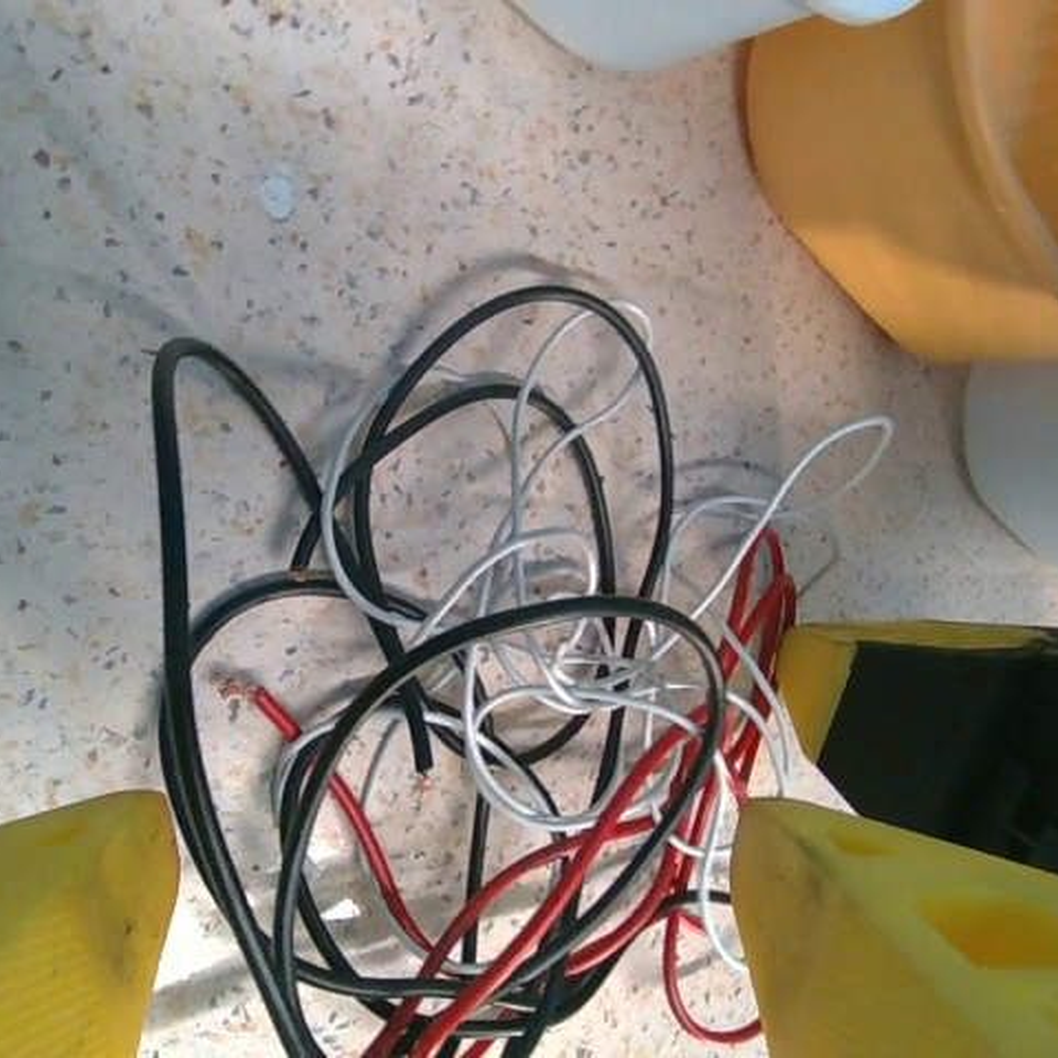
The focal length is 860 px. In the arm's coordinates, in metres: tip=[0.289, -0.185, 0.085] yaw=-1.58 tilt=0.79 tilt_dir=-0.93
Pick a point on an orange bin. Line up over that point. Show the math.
Orange bin: at (929, 177)
Going straight down, the gripper lands at: (194, 710)
Offset right in the image ≈ 0.156 m
Offset up in the image ≈ 0.113 m
Image right, in the arm's axes = (cos(yaw), sin(yaw)) = (cos(-1.58), sin(-1.58)) = (-0.009, -1.000)
Image up, in the arm's axes = (-sin(yaw), cos(yaw)) = (1.000, -0.009)
Move = offset right × image right + offset up × image up = 0.156 × (-0.009, -1.000) + 0.113 × (1.000, -0.009) = (0.112, -0.157) m
New position = tip + move = (0.289, -0.185) + (0.112, -0.157) = (0.401, -0.342) m
Length of the move = √(0.112² + (-0.157)²) = 0.193 m
Lined up before moving (within 0.02 m)? 0.193 ≥ 0.02, so no
